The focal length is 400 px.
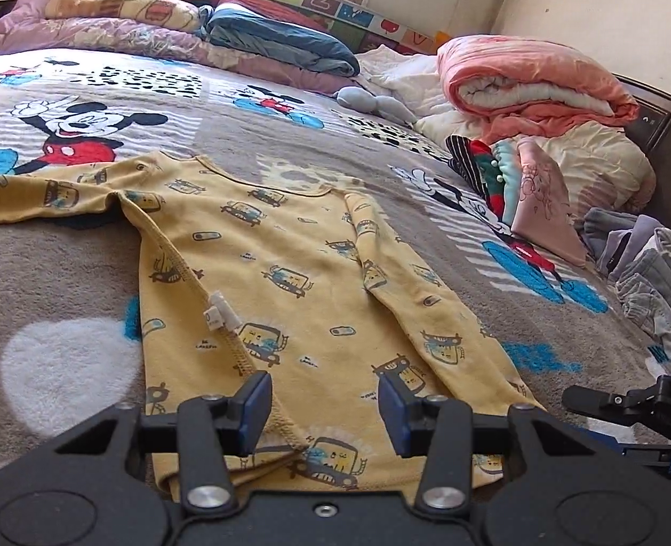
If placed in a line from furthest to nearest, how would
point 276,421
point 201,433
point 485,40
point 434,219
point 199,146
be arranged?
point 485,40 > point 434,219 > point 199,146 > point 276,421 > point 201,433

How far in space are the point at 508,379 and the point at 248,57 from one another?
49.03 inches

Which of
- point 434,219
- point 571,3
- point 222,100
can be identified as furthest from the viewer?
point 571,3

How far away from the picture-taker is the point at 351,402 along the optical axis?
0.644 feet

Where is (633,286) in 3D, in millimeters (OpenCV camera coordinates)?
(493, 16, 522)

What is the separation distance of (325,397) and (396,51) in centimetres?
188.1

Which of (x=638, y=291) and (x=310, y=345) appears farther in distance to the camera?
(x=638, y=291)

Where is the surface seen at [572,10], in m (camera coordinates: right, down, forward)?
(1.052, -1.169, 1.237)

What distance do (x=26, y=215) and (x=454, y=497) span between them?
0.281 m

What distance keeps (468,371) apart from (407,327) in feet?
0.165

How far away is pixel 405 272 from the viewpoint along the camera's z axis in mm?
305

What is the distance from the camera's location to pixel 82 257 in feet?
0.681

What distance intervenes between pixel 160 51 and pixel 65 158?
38.13 inches

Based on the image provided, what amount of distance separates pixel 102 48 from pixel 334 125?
2.782 feet

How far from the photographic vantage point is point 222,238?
26.4 centimetres

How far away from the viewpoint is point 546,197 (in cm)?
61.3

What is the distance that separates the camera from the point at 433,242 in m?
0.422

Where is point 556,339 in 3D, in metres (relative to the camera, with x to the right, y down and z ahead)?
(0.212, 0.062, 0.336)

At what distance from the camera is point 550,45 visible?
915 millimetres

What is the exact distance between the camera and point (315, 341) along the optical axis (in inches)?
8.78

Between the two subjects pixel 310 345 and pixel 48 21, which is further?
pixel 48 21

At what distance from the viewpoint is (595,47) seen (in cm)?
115.9

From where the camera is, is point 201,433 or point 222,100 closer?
point 201,433
